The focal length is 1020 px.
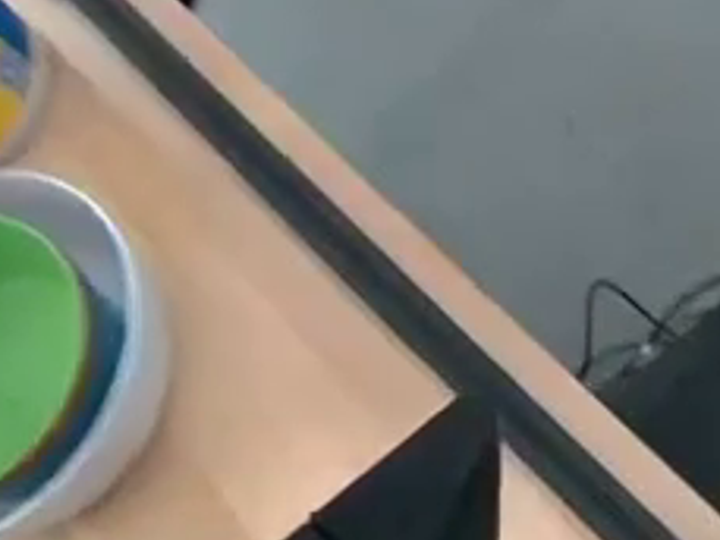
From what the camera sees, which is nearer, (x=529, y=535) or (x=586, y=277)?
(x=529, y=535)

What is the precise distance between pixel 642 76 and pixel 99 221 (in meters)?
1.07

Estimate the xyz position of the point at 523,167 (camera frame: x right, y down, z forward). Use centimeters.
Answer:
(22.3, -13.8, 137.4)

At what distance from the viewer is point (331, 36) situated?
61.31 inches

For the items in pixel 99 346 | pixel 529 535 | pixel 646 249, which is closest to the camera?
pixel 529 535

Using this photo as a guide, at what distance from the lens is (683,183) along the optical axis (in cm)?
128.8

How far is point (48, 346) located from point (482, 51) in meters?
1.10

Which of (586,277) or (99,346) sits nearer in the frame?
(99,346)

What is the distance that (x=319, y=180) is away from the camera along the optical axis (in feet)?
1.53

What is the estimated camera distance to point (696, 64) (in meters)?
1.34

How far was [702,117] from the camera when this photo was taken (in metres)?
1.31

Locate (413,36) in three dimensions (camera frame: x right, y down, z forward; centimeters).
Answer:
(8.2, -34.3, 151.1)

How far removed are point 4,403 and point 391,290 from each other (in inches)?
6.77

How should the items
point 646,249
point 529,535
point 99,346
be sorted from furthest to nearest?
point 646,249 → point 99,346 → point 529,535

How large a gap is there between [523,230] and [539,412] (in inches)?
37.93

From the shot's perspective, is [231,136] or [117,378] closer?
[117,378]

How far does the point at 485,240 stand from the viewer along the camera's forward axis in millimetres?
1353

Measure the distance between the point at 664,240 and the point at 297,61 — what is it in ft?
2.04

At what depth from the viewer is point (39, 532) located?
0.46m

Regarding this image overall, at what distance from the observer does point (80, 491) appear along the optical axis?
431 millimetres

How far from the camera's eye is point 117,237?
43.3 centimetres

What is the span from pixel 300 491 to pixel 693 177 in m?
1.00

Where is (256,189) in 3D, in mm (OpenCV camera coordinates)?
(-45, -37, 482)
